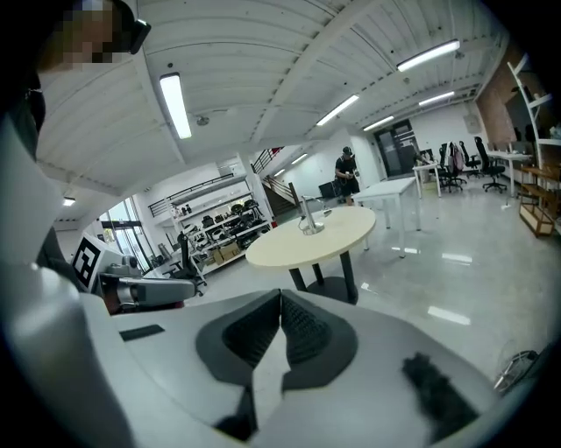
- camera-to-spot at pixel column 341, row 119 distance: 3.5 m
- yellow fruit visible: no
- the table at column 311, row 238 distance to camera: 0.8 m
